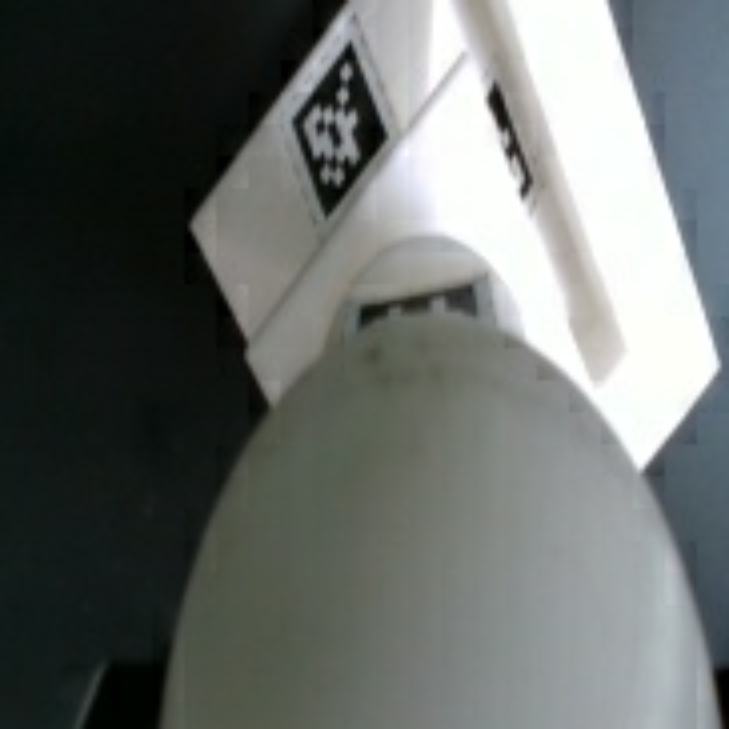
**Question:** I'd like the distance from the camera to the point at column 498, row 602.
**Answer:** Its depth is about 6.3 centimeters.

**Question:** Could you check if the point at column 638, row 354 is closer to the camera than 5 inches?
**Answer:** no

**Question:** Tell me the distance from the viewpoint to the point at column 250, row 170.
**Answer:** 17.9 centimeters or so.

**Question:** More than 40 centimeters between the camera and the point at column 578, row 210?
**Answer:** no

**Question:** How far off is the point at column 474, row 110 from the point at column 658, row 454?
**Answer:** 12.7 centimeters or so.

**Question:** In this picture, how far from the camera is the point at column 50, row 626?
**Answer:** The point at column 50, row 626 sits about 21.0 centimeters away.

